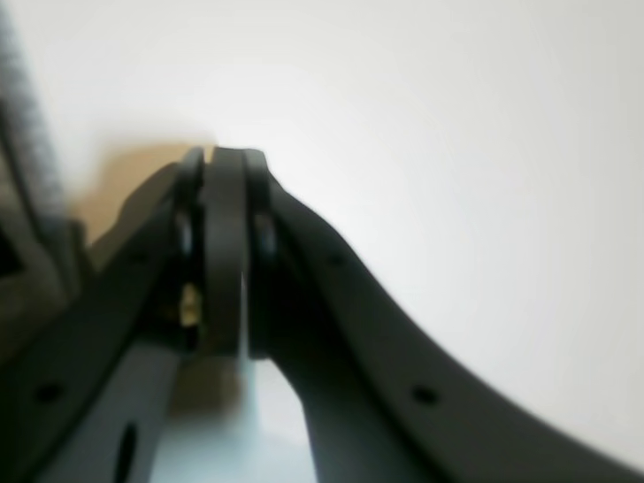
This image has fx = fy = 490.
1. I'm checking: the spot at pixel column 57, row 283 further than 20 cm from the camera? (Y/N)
N
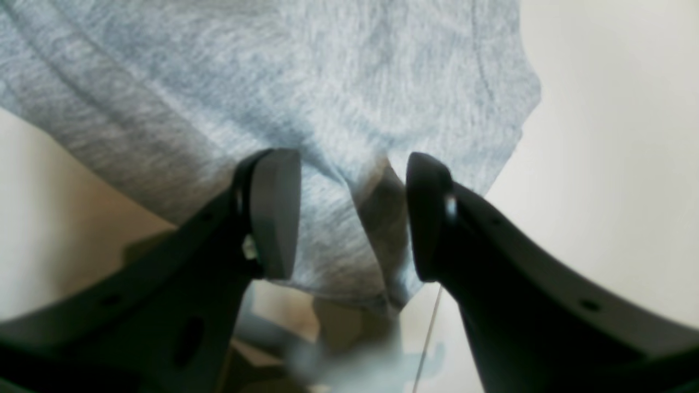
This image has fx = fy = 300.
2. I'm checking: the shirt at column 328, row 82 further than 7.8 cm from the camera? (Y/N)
Y
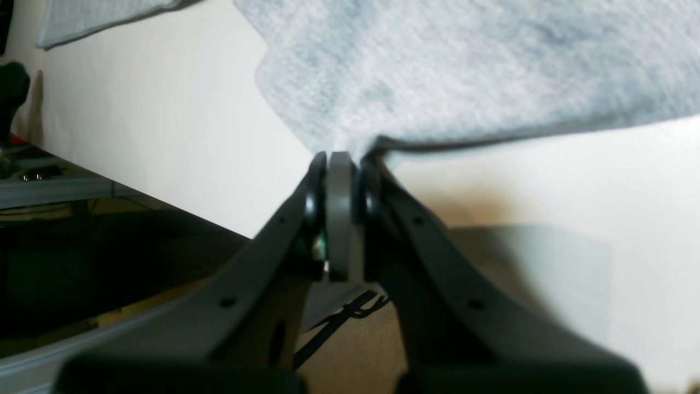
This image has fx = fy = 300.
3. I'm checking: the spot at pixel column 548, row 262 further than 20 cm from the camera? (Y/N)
N
